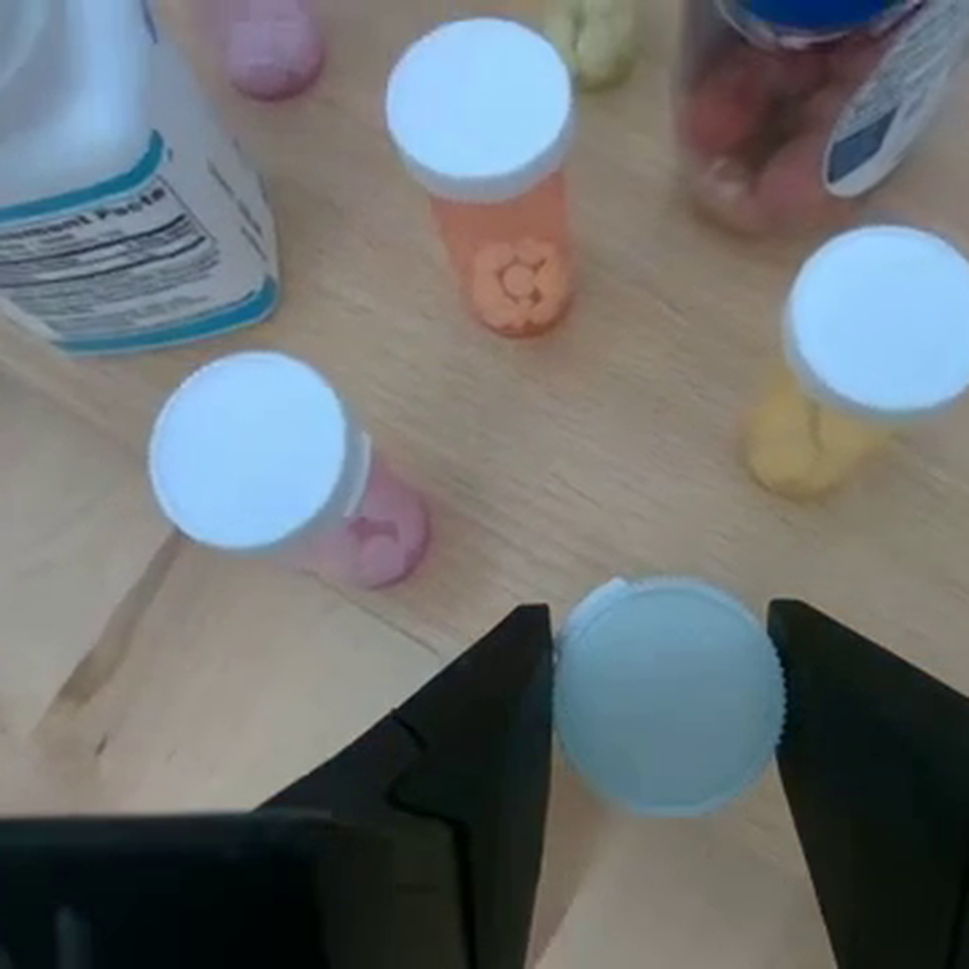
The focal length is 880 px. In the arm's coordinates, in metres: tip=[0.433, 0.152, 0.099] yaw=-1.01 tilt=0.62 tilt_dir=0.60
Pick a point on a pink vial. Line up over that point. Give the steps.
Pink vial: at (278, 477)
Where the gripper would land: (656, 644)
Error right in the image ≈ -0.047 m
Error up in the image ≈ 0.020 m
Image right, in the arm's axes = (cos(yaw), sin(yaw)) = (cos(-1.01), sin(-1.01)) = (0.532, -0.847)
Image up, in the arm's axes = (-sin(yaw), cos(yaw)) = (0.847, 0.532)
Move = error right × image right + error up × image up = -0.047 × (0.532, -0.847) + 0.020 × (0.847, 0.532) = (-0.008, 0.050) m
Target = tip + move = (0.433, 0.152) + (-0.008, 0.050) = (0.425, 0.202) m
Length of the move = √((-0.008)² + 0.050²) = 0.051 m
Lined up before moving (within 0.02 m)? 0.051 ≥ 0.02, so no
